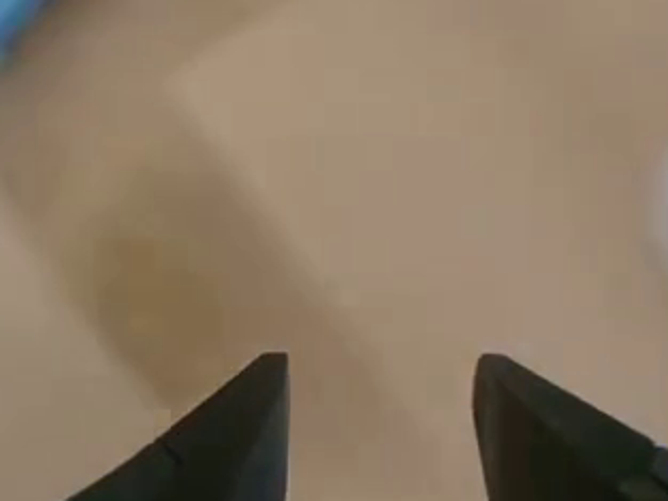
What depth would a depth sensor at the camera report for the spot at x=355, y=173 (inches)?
6.8 inches

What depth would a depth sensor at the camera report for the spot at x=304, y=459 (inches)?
6.6 inches

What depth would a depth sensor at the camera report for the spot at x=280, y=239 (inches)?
6.6 inches

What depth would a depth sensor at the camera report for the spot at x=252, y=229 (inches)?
6.6 inches

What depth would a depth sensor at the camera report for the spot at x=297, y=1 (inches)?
6.8 inches

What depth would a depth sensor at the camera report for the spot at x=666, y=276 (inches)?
7.5 inches

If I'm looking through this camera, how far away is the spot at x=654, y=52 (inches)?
7.6 inches

